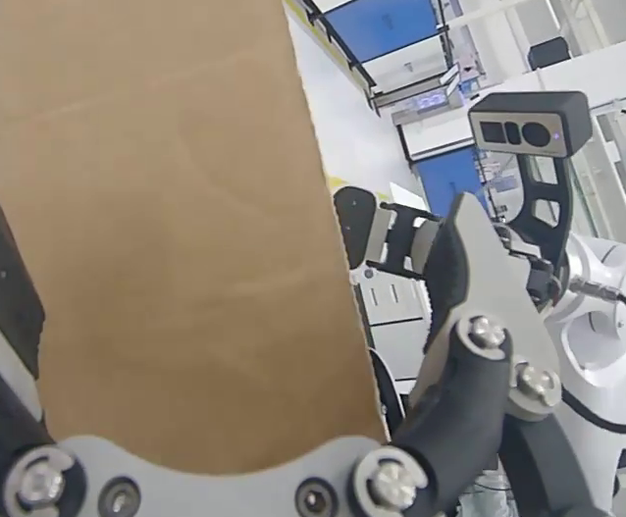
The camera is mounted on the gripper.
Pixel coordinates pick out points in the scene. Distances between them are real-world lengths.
Euclidean the spot at pixel (446,105)–the spot at pixel (492,196): 59in.
range to the spot at pixel (492,196): 269in.
farther from viewpoint the spot at pixel (446,105) vs the spot at pixel (250,106): The spot at pixel (446,105).
closest between the spot at pixel (387,25) and the spot at pixel (106,6): The spot at pixel (106,6).
the spot at pixel (587,395) distance from lens: 17in.
distance between the spot at pixel (106,6) and the spot at pixel (387,25): 189in.
